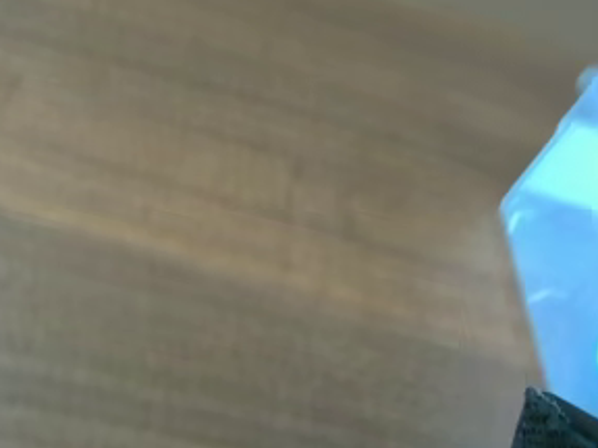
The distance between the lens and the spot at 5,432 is 23.5 centimeters.
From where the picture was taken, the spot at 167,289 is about 30.7 centimeters away.
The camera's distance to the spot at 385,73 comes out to 51.9 centimeters.
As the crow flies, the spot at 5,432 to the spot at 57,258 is 8.3 centimeters.
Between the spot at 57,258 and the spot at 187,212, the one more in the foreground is the spot at 57,258.
